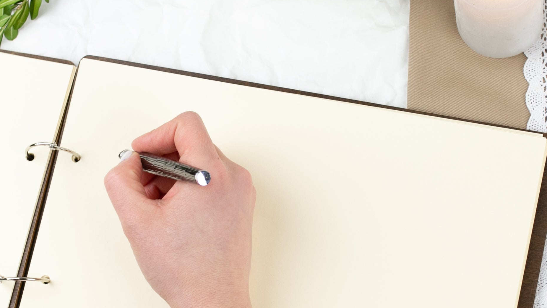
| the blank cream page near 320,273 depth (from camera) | 56.5 centimetres |
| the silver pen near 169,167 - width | 1.0 centimetres |
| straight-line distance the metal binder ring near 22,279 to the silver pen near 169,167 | 12.2 centimetres |
